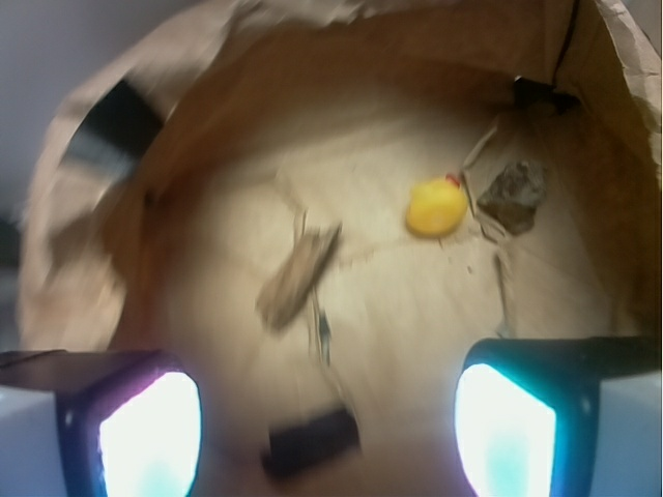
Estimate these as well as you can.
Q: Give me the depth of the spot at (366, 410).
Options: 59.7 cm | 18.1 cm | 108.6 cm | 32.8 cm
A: 18.1 cm
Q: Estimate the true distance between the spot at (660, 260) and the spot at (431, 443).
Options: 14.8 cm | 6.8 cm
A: 14.8 cm
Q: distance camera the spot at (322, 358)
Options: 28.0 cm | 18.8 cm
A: 18.8 cm
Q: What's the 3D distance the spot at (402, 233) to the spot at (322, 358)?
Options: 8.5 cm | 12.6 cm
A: 8.5 cm
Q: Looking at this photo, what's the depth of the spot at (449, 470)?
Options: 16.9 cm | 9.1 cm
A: 16.9 cm
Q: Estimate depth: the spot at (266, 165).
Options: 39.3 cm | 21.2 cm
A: 21.2 cm
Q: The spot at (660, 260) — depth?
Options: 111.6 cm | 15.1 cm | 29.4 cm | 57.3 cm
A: 15.1 cm
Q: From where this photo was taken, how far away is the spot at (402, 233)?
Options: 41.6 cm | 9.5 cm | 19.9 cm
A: 19.9 cm
